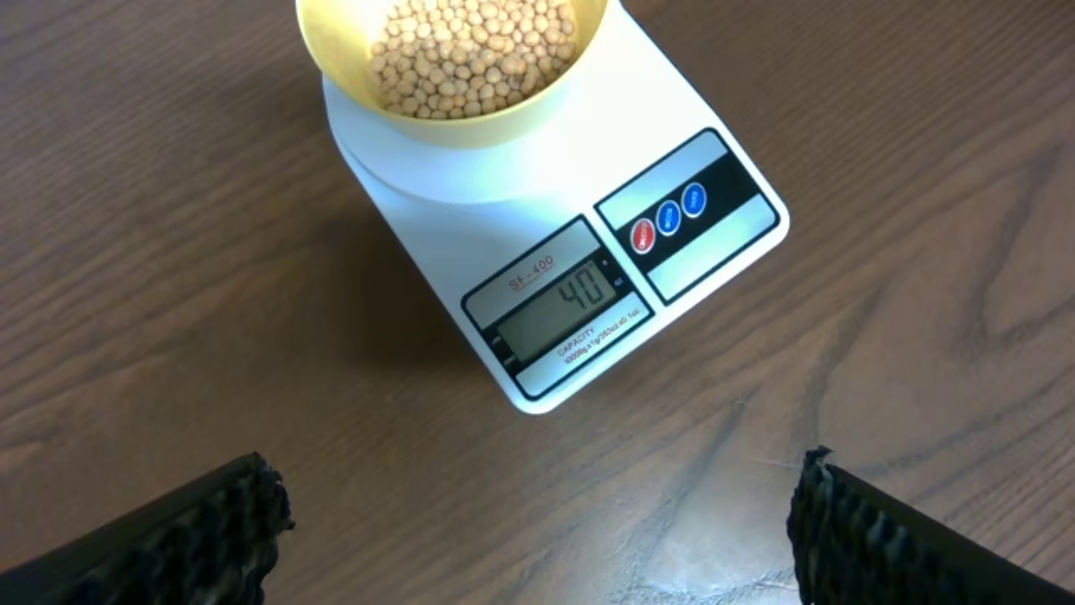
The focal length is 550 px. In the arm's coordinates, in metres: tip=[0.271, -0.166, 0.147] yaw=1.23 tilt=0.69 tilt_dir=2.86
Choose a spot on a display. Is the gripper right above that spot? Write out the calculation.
Display: pixel (580, 294)
Spot straight below the gripper: (556, 458)
Offset right in the image ≈ 0.011 m
Offset up in the image ≈ 0.070 m
Image right, in the arm's axes = (cos(yaw), sin(yaw)) = (cos(1.23), sin(1.23)) = (0.334, 0.942)
Image up, in the arm's axes = (-sin(yaw), cos(yaw)) = (-0.942, 0.334)
Move = offset right × image right + offset up × image up = 0.011 × (0.334, 0.942) + 0.070 × (-0.942, 0.334) = (-0.062, 0.034) m
New position = tip + move = (0.271, -0.166) + (-0.062, 0.034) = (0.209, -0.132) m
Length of the move = √((-0.062)² + 0.034²) = 0.071 m
Lined up (within 0.02 m)? 0.071 ≥ 0.02, so no
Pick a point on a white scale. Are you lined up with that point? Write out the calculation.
White scale: pixel (573, 229)
Spot straight below the gripper: (556, 458)
Offset right in the image ≈ 0.008 m
Offset up in the image ≈ 0.099 m
Image right, in the arm's axes = (cos(yaw), sin(yaw)) = (cos(1.23), sin(1.23)) = (0.334, 0.942)
Image up, in the arm's axes = (-sin(yaw), cos(yaw)) = (-0.942, 0.334)
Move = offset right × image right + offset up × image up = 0.008 × (0.334, 0.942) + 0.099 × (-0.942, 0.334) = (-0.091, 0.041) m
New position = tip + move = (0.271, -0.166) + (-0.091, 0.041) = (0.180, -0.125) m
Length of the move = √((-0.091)² + 0.041²) = 0.100 m
Lined up (within 0.02 m)? 0.100 ≥ 0.02, so no
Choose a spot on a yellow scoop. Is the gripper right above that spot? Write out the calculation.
Yellow scoop: pixel (341, 24)
Spot straight below the gripper: (556, 458)
Offset right in the image ≈ -0.082 m
Offset up in the image ≈ 0.166 m
Image right, in the arm's axes = (cos(yaw), sin(yaw)) = (cos(1.23), sin(1.23)) = (0.334, 0.942)
Image up, in the arm's axes = (-sin(yaw), cos(yaw)) = (-0.942, 0.334)
Move = offset right × image right + offset up × image up = -0.082 × (0.334, 0.942) + 0.166 × (-0.942, 0.334) = (-0.184, -0.022) m
New position = tip + move = (0.271, -0.166) + (-0.184, -0.022) = (0.087, -0.188) m
Length of the move = √((-0.184)² + (-0.022)²) = 0.185 m
Lined up (within 0.02 m)? 0.185 ≥ 0.02, so no
